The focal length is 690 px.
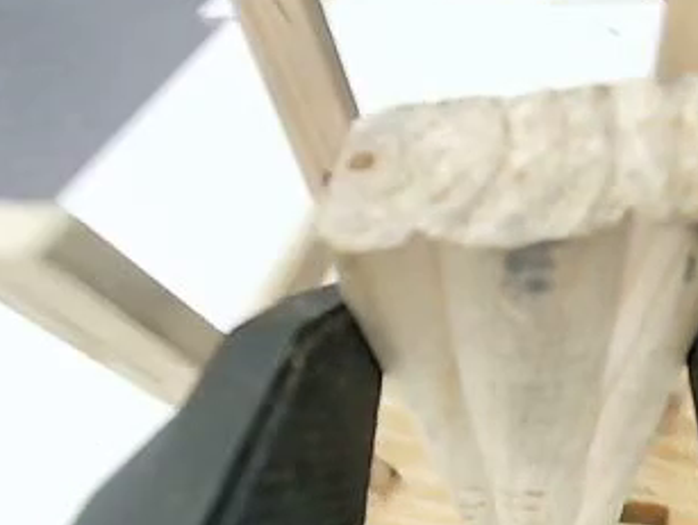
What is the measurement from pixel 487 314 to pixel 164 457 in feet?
0.116

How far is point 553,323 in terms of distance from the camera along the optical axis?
7.7 cm

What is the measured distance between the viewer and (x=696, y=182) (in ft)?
0.206

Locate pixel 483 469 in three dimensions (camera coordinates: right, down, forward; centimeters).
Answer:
(2.2, 3.5, 11.3)

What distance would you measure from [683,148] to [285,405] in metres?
0.048

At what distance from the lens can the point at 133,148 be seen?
72.6 centimetres

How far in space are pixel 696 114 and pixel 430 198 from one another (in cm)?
3.0

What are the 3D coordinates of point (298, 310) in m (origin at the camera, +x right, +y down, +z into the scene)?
(-0.006, 0.006, 0.084)

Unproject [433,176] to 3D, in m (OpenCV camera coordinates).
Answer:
(0.009, -0.009, 0.073)

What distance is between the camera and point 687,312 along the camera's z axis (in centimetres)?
7.3

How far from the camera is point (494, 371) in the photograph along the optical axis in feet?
0.284

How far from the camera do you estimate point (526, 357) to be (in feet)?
0.272

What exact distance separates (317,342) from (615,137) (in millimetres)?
39

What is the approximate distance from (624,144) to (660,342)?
0.085 feet

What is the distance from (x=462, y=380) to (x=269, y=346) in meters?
0.027

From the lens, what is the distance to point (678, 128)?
0.067 m

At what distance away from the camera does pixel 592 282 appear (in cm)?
7.0

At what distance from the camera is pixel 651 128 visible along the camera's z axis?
0.068 metres
